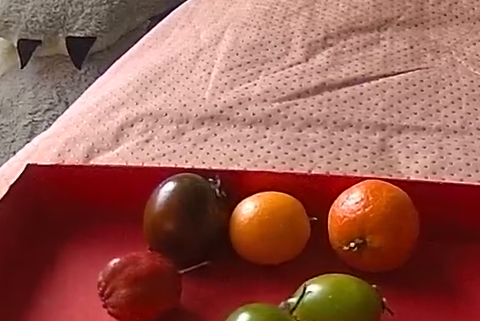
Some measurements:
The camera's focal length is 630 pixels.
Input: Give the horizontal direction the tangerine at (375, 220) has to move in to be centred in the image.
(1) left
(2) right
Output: (1) left
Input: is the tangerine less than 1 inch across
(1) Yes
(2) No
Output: (2) No
